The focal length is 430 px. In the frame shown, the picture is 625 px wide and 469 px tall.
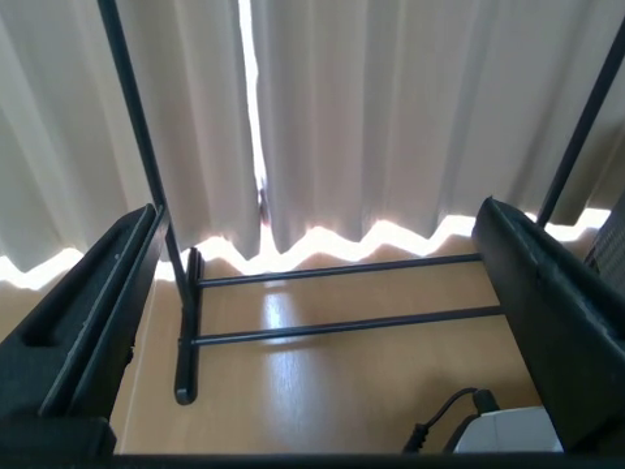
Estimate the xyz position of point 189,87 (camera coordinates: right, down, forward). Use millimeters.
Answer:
(-242, -287, 819)

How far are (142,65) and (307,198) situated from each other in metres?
0.454

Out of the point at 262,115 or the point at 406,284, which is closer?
the point at 262,115

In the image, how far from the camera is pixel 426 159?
965mm

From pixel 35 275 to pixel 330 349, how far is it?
29.87 inches

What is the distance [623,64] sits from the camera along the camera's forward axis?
85.7cm

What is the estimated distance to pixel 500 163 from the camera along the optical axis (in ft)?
3.322

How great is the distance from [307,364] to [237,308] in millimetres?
216

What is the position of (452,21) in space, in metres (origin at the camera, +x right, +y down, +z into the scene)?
(0.249, -0.381, 0.772)

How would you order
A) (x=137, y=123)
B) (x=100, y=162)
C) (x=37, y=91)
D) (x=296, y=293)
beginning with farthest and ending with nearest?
(x=296, y=293) → (x=100, y=162) → (x=37, y=91) → (x=137, y=123)

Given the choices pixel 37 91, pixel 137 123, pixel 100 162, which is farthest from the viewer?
pixel 100 162

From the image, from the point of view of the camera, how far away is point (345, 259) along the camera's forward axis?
1.084 meters

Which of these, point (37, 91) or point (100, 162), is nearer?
point (37, 91)

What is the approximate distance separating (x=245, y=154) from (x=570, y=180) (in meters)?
0.772

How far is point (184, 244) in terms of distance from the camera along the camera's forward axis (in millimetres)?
1054

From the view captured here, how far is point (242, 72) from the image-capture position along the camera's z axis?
781 mm

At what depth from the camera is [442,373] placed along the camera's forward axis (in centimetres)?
86.4

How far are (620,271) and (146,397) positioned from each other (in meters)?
0.894

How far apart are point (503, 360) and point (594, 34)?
64.8cm

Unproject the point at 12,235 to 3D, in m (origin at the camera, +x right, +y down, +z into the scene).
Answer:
(-0.703, 0.001, 0.952)

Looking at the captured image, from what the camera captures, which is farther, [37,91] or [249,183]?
[249,183]

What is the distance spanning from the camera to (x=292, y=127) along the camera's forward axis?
2.884ft

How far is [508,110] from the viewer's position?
919mm
